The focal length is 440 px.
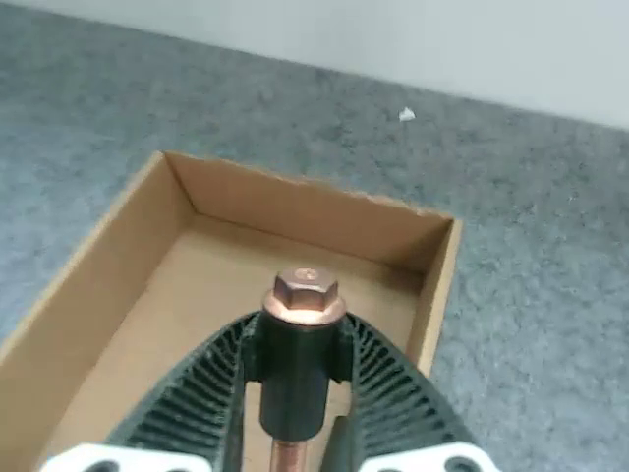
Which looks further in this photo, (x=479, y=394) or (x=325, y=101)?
(x=325, y=101)

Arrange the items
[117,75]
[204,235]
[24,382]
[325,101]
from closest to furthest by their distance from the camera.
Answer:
[24,382] < [204,235] < [325,101] < [117,75]

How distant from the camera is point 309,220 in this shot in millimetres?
229

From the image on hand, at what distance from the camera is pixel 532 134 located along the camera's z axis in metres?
0.28

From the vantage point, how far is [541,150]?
0.893 ft

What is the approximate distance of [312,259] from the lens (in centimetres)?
23.9

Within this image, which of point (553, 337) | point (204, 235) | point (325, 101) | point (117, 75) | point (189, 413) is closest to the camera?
point (189, 413)

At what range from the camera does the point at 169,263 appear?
0.797ft

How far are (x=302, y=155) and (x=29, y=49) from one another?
283 millimetres

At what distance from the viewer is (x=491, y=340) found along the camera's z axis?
20.8 cm

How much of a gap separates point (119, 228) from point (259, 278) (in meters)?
0.07

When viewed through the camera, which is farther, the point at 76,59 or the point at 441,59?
the point at 76,59

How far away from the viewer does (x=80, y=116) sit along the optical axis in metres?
0.33

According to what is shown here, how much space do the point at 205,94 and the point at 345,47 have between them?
0.11m

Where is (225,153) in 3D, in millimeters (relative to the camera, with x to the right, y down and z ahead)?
(-66, -54, 293)

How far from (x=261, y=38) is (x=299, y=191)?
0.18 metres

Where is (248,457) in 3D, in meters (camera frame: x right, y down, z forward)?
(-0.032, 0.092, 0.185)

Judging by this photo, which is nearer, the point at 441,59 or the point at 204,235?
the point at 204,235

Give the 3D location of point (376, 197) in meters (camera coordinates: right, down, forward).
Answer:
(0.023, -0.018, 0.200)

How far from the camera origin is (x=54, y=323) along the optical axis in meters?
0.19

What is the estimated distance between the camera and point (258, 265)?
23.9 cm

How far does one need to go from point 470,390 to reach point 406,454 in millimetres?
137

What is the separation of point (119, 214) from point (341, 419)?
135 millimetres
